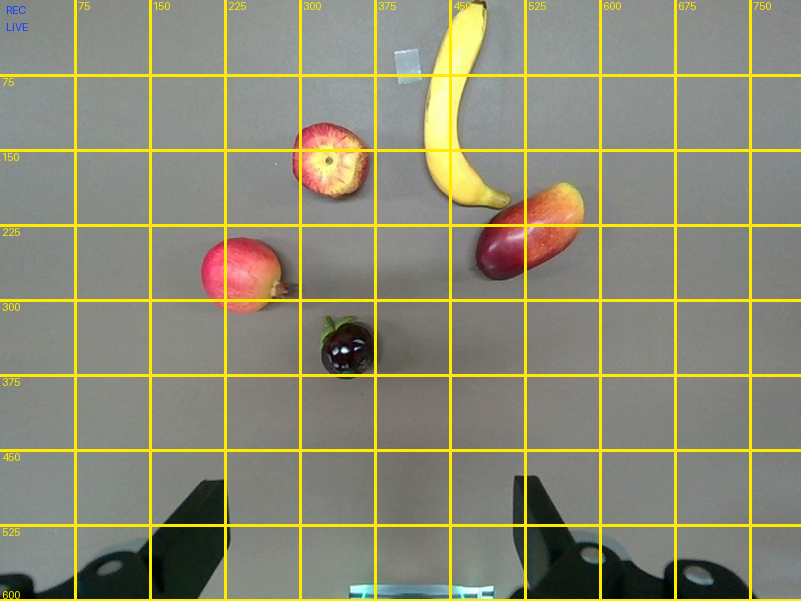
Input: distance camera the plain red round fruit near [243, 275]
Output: Somewhere near 469 mm.
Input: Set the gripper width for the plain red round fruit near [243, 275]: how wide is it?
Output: That'd be about 79 mm.
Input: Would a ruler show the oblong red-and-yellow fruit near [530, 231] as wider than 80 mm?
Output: no
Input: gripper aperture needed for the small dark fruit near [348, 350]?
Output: Looks like 57 mm.
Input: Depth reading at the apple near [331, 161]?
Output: Somewhere near 443 mm.
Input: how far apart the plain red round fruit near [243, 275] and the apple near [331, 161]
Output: Roughly 138 mm.
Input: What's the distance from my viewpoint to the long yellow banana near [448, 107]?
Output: Approximately 453 mm.
